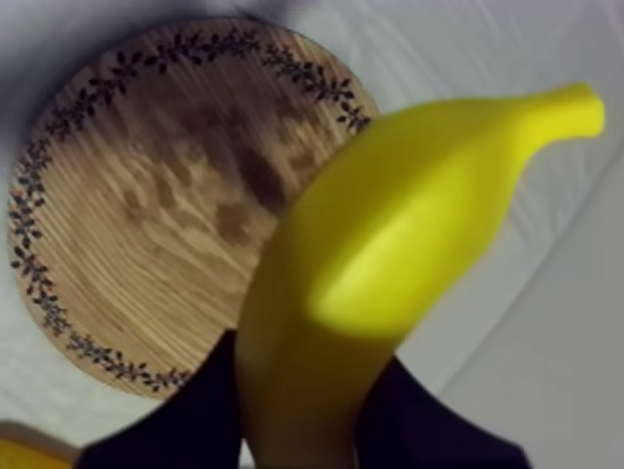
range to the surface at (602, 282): 48.4 cm
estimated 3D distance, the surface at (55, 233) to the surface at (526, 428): 50.2 cm
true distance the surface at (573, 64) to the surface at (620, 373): 33.6 cm
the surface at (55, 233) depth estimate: 29.4 cm
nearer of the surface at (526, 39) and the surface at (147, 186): The surface at (147, 186)
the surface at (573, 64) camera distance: 43.5 cm
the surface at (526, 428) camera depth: 47.5 cm
